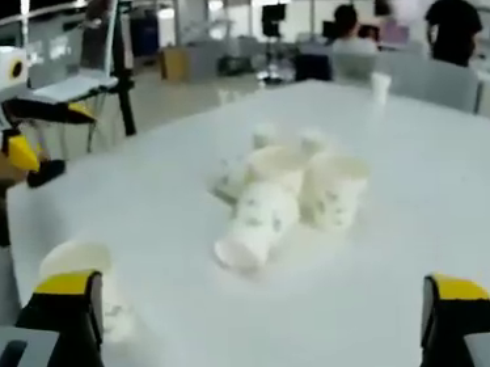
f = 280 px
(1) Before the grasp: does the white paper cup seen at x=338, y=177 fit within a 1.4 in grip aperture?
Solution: no
